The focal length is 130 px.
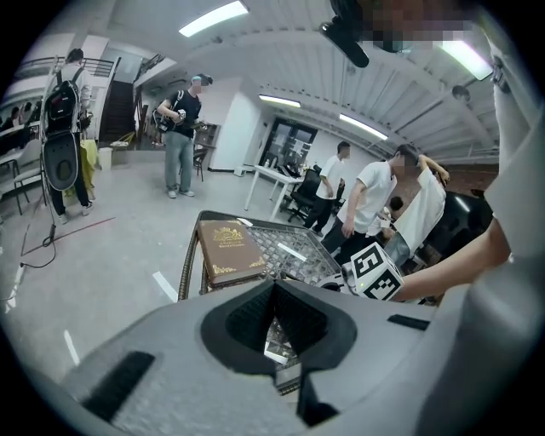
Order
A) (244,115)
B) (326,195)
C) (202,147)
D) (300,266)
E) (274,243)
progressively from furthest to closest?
(244,115)
(202,147)
(326,195)
(274,243)
(300,266)

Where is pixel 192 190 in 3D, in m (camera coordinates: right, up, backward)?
(-1.366, 0.453, -2.017)

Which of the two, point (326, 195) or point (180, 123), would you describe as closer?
point (180, 123)

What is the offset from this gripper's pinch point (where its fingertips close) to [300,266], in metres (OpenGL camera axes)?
(0.106, -0.147, -0.371)

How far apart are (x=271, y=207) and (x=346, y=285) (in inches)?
98.83

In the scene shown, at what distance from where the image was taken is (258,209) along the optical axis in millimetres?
2388

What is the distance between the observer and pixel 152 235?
0.958m

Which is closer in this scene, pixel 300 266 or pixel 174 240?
pixel 300 266

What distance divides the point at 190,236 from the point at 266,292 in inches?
54.08

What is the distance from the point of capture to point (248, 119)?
3386mm

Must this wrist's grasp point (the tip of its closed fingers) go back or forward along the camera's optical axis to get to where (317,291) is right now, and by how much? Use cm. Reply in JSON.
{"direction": "back", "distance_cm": 2.9}

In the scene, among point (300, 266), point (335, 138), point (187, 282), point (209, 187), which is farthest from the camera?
point (335, 138)

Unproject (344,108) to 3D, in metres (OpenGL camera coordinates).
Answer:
(1.812, 2.677, -2.369)

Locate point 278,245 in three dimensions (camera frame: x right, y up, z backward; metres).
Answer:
(0.033, -0.129, -0.553)

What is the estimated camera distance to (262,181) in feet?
14.447

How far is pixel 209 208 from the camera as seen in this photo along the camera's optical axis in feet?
5.769

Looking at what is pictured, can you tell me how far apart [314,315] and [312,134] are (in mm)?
5282

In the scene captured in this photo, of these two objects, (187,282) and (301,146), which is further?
(301,146)

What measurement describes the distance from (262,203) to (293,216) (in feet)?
2.273

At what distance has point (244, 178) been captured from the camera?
393.8 cm

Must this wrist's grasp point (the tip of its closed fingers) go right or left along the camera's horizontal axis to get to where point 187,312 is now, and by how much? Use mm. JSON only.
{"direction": "left", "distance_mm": 52}

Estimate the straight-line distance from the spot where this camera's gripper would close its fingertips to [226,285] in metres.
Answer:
0.262

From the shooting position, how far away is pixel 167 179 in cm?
147.7

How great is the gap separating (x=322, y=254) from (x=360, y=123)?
10.400 feet

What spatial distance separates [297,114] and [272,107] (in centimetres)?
95.6

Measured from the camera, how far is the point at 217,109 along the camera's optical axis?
275.5cm

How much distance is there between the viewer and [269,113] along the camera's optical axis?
157.45 inches
